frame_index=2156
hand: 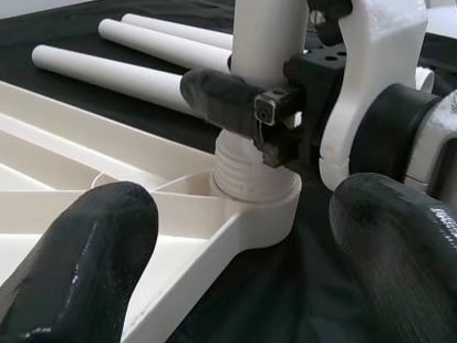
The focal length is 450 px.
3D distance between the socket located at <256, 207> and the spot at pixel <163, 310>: 75 mm
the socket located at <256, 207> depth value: 239 mm
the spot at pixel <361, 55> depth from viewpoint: 165 mm
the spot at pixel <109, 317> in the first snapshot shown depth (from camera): 70 mm
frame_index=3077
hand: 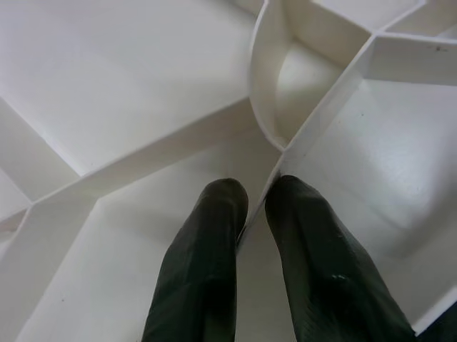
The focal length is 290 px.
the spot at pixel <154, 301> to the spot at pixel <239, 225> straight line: 27 mm
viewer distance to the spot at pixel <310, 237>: 65 mm
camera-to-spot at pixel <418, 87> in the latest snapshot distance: 101 mm
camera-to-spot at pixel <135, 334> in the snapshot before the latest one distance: 182 mm
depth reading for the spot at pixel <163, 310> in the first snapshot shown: 194 mm
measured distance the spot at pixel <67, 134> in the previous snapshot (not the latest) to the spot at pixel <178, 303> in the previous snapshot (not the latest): 179 mm
